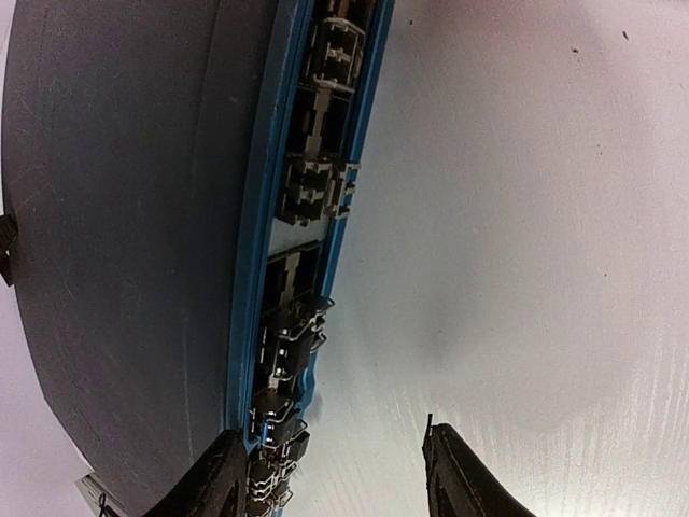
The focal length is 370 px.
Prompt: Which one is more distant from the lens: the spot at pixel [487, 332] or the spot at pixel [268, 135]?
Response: spot at pixel [487, 332]

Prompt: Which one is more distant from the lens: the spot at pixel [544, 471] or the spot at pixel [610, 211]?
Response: spot at pixel [544, 471]

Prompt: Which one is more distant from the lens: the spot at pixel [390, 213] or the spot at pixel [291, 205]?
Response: spot at pixel [390, 213]

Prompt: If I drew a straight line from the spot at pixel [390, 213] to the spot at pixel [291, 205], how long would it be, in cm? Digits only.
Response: 3.5

